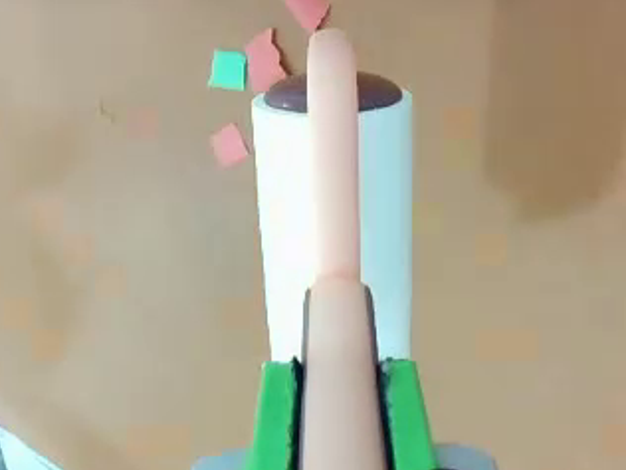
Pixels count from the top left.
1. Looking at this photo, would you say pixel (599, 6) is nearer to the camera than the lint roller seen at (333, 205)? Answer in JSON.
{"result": false}
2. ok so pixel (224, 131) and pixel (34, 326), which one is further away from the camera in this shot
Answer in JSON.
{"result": "pixel (34, 326)"}
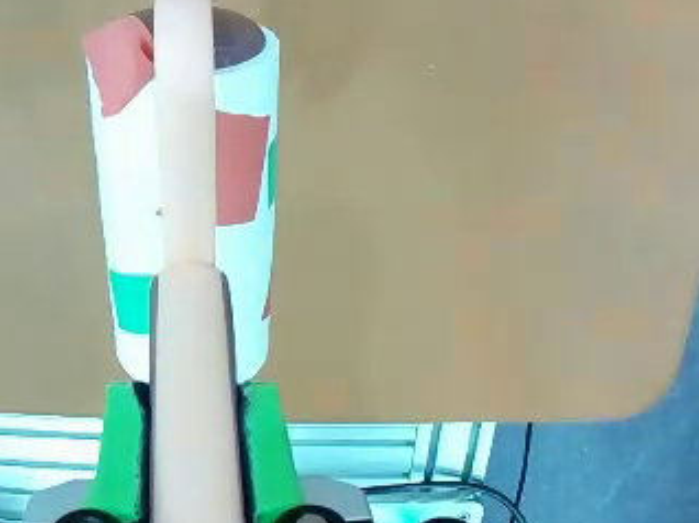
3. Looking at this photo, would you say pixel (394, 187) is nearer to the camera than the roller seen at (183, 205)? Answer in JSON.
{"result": false}
